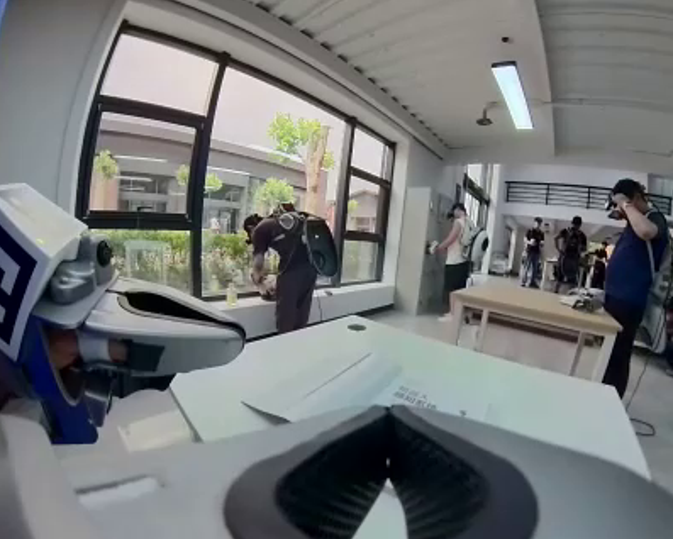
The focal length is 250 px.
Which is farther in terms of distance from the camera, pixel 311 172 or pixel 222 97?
pixel 311 172

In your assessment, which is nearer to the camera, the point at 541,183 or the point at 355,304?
the point at 355,304

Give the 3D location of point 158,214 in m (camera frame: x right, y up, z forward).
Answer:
(-1.438, 0.442, 1.914)

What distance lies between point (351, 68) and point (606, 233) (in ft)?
19.591

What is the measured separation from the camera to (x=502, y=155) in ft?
11.580

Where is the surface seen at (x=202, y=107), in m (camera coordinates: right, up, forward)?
(-1.211, 1.391, 1.988)

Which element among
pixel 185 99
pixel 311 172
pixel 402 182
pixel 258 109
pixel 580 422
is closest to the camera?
pixel 580 422

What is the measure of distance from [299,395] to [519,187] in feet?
19.746

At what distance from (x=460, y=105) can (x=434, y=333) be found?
9.782 ft

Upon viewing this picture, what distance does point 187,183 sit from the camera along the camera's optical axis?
205.0 centimetres

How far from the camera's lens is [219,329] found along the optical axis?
179mm

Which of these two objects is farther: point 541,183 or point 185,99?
point 541,183

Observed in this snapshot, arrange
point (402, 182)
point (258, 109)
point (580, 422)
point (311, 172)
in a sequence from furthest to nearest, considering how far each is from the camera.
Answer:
point (402, 182)
point (311, 172)
point (258, 109)
point (580, 422)

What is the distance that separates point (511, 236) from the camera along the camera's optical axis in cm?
469.9

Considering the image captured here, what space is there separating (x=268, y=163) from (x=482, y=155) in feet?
11.672

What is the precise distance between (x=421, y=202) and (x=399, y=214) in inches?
15.38

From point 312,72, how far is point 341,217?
1666mm

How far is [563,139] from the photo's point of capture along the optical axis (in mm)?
2632

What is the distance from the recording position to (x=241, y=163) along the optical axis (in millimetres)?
2371

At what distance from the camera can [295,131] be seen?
267.4 cm

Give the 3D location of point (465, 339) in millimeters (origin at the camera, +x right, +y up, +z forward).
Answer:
(1526, -852, 2723)

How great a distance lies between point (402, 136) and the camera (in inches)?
134.73

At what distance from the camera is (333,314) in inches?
119.59
